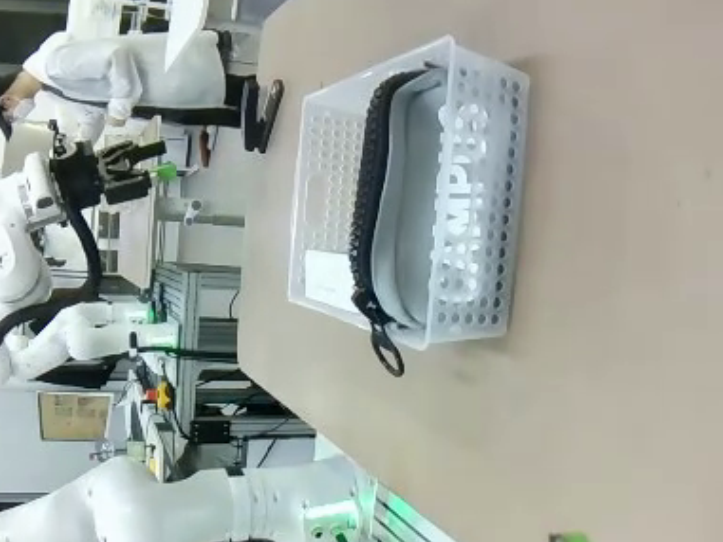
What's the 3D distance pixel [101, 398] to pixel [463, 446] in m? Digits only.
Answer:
2.900
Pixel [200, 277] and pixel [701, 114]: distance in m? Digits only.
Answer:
2.328
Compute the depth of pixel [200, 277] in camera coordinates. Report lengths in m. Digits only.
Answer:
2.529
